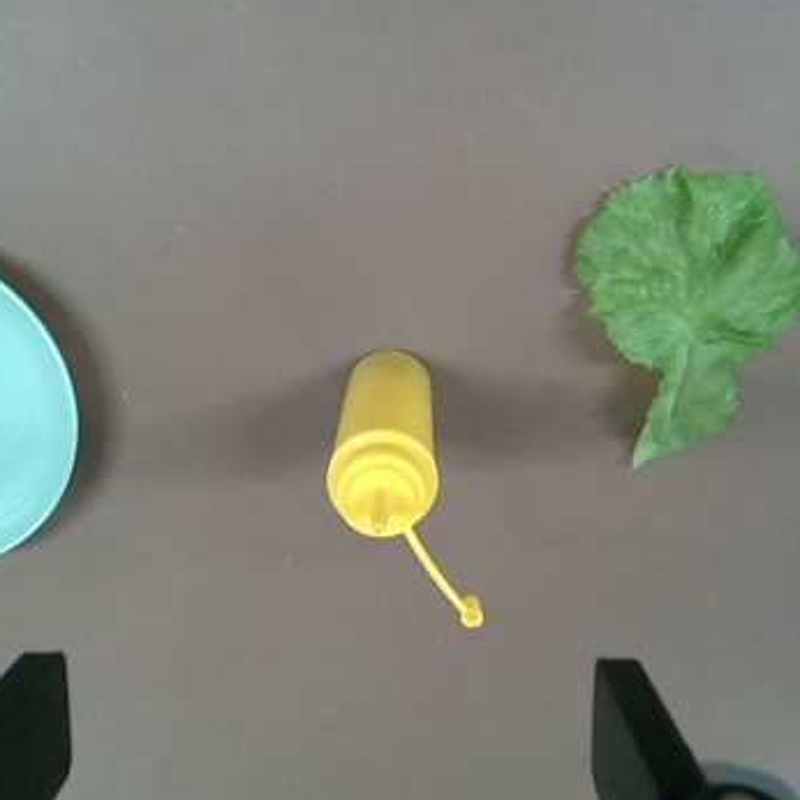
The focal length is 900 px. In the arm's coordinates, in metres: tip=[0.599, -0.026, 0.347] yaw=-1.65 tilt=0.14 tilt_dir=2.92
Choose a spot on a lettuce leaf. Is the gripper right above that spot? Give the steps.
Lettuce leaf: pixel (694, 285)
Going straight down, the gripper lands at: (385, 302)
Offset right in the image: about 0.168 m
Offset up in the image: about 0.011 m
Image right, in the arm's axes = (cos(yaw), sin(yaw)) = (cos(-1.65), sin(-1.65)) = (-0.079, -0.997)
Image up, in the arm's axes = (-sin(yaw), cos(yaw)) = (0.997, -0.079)
Move = offset right * image right + offset up * image up = 0.168 * (-0.079, -0.997) + 0.011 * (0.997, -0.079) = (-0.002, -0.168) m
New position = tip + move = (0.599, -0.026) + (-0.002, -0.168) = (0.597, -0.194) m
Length of the move = sqrt((-0.002)^2 + (-0.168)^2) = 0.168 m
Lined up (within 0.02 m)? 0.168 >= 0.02, so no
